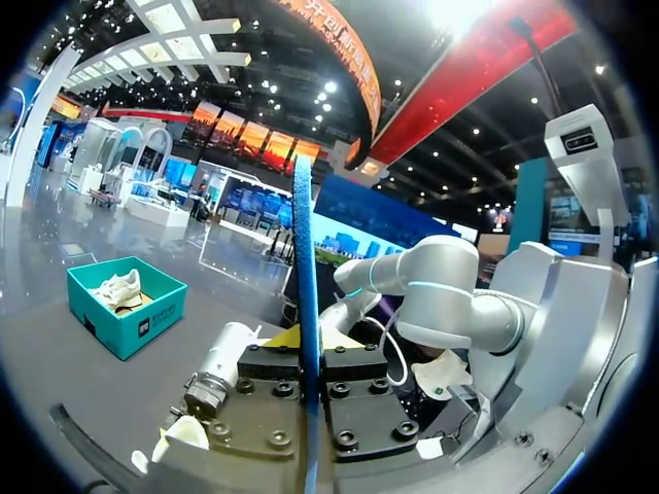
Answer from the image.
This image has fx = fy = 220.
How far away does point (430, 257) sit from the point where this was shot?
Options: 0.5 m | 0.3 m

0.3 m

distance camera point (408, 271)
Options: 0.2 m | 0.4 m | 0.1 m | 0.7 m

0.4 m

Work out whether point (435, 393) or point (436, 199) is the more distant one.
Options: point (436, 199) | point (435, 393)

point (436, 199)

